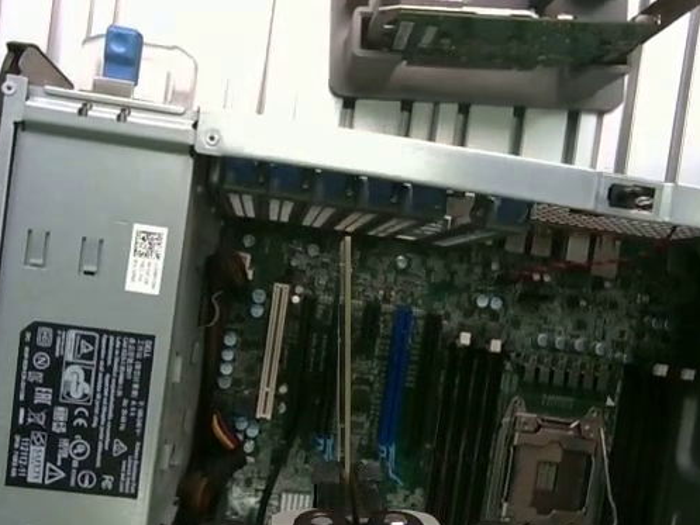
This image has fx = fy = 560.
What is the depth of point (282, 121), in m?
0.206
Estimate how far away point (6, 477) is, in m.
0.210
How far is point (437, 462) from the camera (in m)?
0.369
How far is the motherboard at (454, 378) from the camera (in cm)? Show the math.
Actual size: about 27.3 cm
Edge pixels: (217, 358), (617, 392)
Size in the image = sqrt((617 - 217)^2 + (392 - 358)^2) = 401 px
Depth = focal length * actual size / size in the image = 560 * 27.3 / 401 = 38.1 cm
